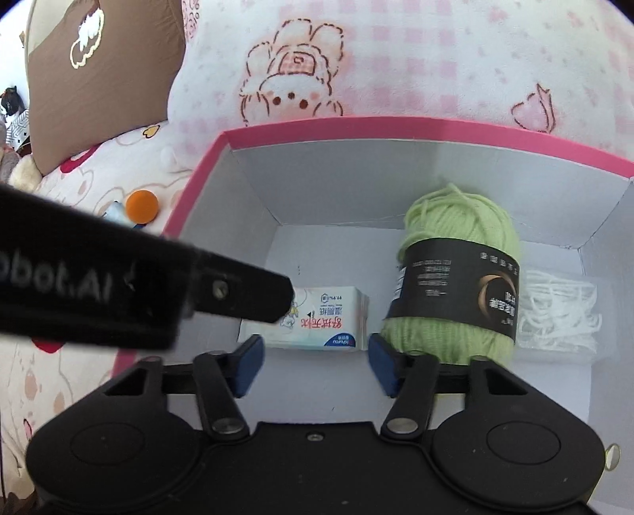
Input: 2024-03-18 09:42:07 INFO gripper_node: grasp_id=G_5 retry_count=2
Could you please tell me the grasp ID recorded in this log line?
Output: The grasp ID recorded in the log line is G_5.
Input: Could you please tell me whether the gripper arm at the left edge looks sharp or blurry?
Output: The arm at the left edge looks somewhat blurry, as it is very close to the camera.
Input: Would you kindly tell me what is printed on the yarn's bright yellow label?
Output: The label is actually black, with pale printing.
Input: Tell me if the green yarn ball at (456,222) is nearer to the camera than 20 centimeters. Answer yes or no.
Output: Yes
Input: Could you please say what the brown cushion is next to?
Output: A pink and white patterned pillow
Input: Check which of pixel (251,234) and the spot at (329,313) is farther from the camera.
Output: Pixel (251,234)
